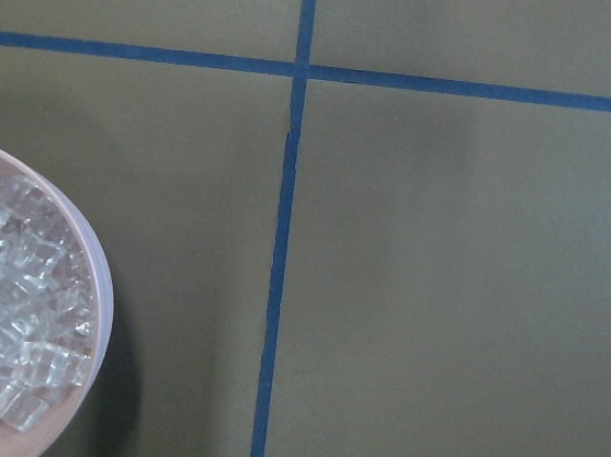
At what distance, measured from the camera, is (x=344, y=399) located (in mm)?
370

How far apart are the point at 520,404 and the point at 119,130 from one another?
1.161ft

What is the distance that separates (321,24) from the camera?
36.7 centimetres

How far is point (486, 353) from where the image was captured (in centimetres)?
37.0

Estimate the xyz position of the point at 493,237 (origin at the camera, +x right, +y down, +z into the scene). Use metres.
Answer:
(0.136, 0.006, 0.369)

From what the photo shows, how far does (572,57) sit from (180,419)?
388 millimetres

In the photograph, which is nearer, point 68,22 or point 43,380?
point 43,380

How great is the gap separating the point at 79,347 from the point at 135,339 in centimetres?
5.5

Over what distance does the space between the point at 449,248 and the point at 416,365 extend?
0.089m

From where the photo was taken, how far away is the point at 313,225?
36.9 cm

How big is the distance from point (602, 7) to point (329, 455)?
0.383m

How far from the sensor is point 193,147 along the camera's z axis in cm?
36.8

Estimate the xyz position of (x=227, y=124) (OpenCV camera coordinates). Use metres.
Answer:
(-0.056, -0.076, 0.368)

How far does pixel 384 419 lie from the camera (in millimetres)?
370

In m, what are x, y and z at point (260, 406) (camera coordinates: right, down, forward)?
(-0.033, 0.130, 0.370)

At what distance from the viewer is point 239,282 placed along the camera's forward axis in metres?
0.369

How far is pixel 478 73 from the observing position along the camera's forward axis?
368mm

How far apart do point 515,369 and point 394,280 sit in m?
0.110

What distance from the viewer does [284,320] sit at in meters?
0.369

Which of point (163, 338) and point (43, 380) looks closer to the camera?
point (43, 380)
